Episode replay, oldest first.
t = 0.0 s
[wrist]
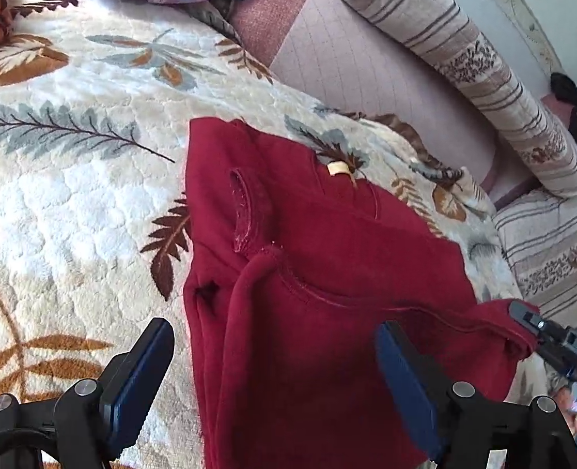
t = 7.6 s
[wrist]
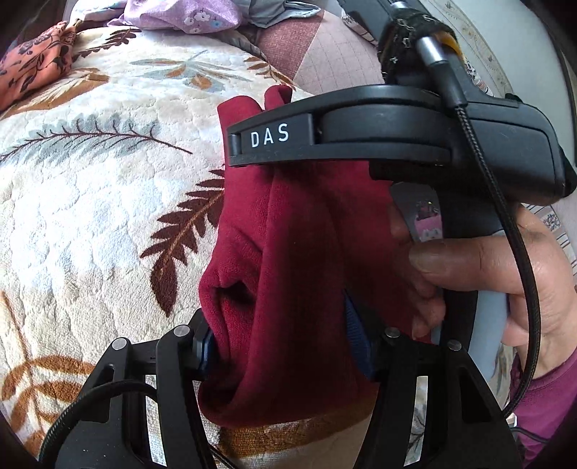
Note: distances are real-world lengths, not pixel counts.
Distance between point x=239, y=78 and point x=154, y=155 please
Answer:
I get 214 millimetres.
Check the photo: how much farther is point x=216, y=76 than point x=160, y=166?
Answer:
Looks like 103 millimetres.
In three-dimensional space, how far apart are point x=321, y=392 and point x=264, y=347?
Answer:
That's roughly 39 millimetres.
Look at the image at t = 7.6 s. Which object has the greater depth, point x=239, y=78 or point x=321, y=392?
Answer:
Probably point x=239, y=78.
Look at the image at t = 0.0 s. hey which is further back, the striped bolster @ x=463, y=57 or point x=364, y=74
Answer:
The farther one is point x=364, y=74.
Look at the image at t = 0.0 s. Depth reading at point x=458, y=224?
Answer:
It's 593 millimetres away.
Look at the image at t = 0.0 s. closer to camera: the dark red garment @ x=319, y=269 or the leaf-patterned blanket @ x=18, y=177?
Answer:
The leaf-patterned blanket, I think.
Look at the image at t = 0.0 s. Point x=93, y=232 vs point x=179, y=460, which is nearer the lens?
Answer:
point x=179, y=460
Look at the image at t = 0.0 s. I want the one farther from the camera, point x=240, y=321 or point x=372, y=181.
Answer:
That would be point x=372, y=181.
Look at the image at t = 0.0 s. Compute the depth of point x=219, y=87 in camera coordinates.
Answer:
About 366 millimetres from the camera.
